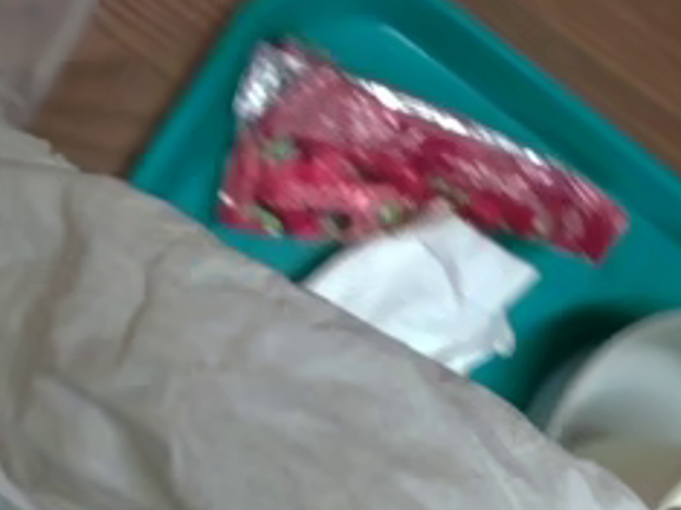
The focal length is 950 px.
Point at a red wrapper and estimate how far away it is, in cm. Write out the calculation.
Position in the image: (349, 157)
Endpoints: (242, 133), (597, 189)
Apparent size = √((597 − 242)² + (189 − 133)²) = 359 px
Physical size ≈ 11.8 cm
Depth = focal length × physical size / apparent size = 950 × 11.8 / 359 = 31.2 cm
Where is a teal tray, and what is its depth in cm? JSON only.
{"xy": [354, 4], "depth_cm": 30.7}
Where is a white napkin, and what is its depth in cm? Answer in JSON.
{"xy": [430, 282], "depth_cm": 29.1}
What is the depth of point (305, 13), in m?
0.30
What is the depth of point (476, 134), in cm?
30.5
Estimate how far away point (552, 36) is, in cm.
34.2
